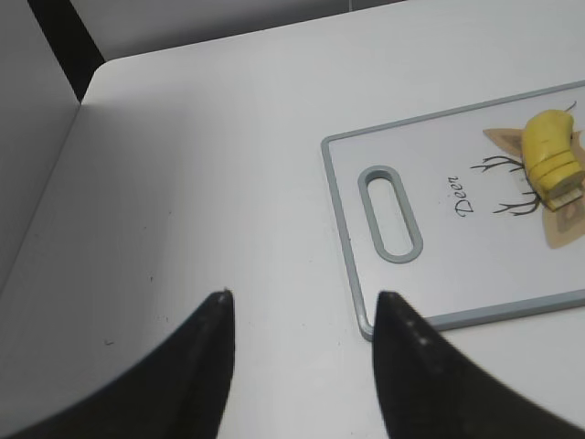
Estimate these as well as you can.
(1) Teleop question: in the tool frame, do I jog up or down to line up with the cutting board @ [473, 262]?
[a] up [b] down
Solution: b
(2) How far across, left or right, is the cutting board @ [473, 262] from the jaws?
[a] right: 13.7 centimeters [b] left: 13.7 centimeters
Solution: a
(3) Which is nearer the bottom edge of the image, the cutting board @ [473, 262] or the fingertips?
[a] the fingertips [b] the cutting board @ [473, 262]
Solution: a
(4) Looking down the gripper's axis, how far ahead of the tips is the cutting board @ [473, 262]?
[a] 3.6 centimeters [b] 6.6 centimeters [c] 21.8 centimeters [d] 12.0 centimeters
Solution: c
